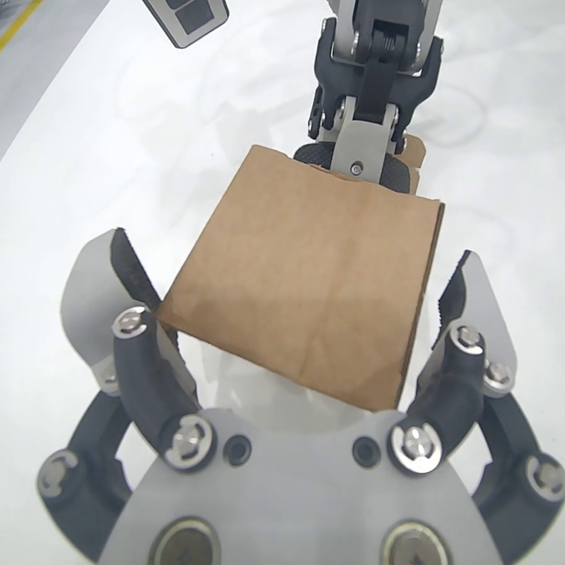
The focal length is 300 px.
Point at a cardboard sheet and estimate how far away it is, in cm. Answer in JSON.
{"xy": [304, 274], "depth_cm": 10.2}
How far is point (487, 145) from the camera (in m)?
0.227
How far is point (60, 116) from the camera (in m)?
0.255
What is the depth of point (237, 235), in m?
0.109
